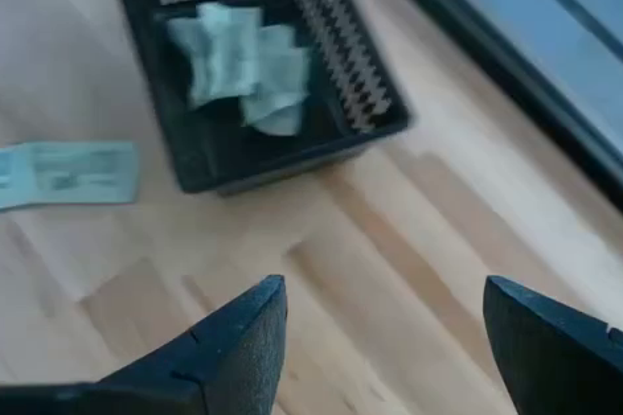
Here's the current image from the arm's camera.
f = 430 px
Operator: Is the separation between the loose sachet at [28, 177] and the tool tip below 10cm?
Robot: no
